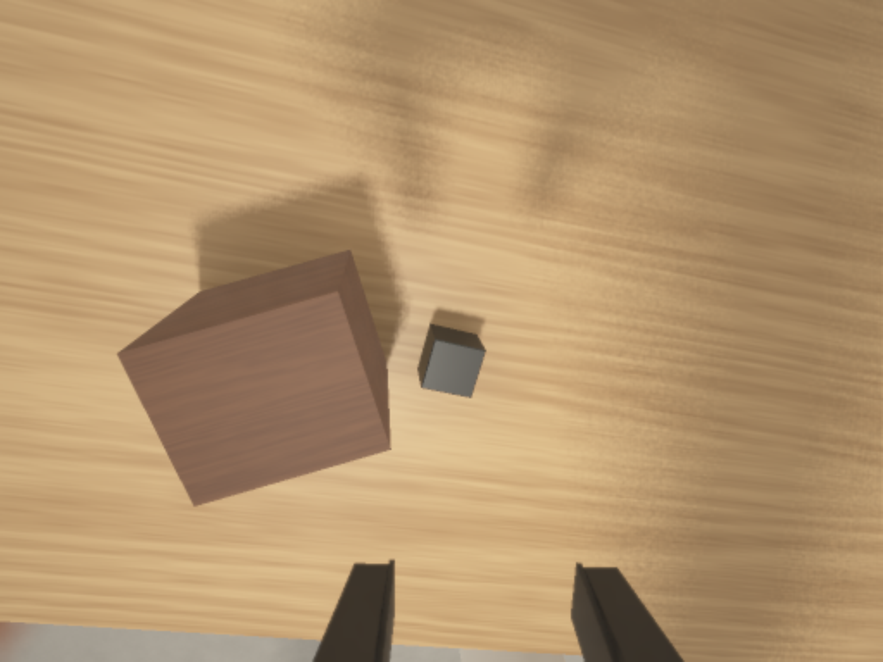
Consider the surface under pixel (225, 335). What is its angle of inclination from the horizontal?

1°

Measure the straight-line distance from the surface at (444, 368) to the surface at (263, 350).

3.4 inches

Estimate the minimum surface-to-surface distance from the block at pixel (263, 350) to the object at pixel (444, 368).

0.6 inches

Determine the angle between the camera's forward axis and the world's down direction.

19°

